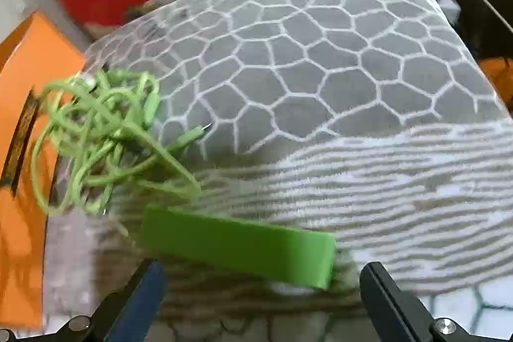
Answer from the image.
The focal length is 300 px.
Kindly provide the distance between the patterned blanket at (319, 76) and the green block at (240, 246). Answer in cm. Measured point to point, the patterned blanket at (319, 76) and the green block at (240, 246) are 12.1 centimeters apart.
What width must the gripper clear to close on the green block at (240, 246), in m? The real-world width of the green block at (240, 246) is close to 0.024 meters.
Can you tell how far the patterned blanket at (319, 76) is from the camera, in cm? Along the camera's viewing axis, the patterned blanket at (319, 76) is 18.7 centimeters out.
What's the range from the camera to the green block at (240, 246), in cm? The green block at (240, 246) is at a depth of 13.2 centimeters.
